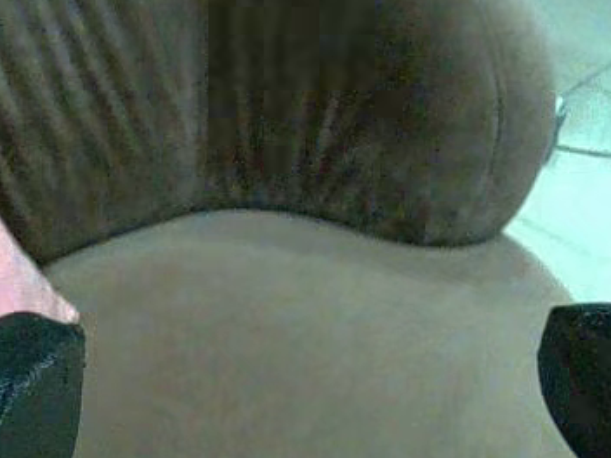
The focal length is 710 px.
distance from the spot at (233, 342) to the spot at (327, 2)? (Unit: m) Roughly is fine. 0.28 meters
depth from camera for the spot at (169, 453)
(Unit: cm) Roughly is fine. 44 centimeters
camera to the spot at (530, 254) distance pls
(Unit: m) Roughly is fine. 0.68 meters
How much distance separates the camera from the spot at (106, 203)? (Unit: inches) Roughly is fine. 25 inches
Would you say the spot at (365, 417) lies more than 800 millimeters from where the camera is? nope
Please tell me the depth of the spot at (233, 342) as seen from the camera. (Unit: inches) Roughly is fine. 21 inches
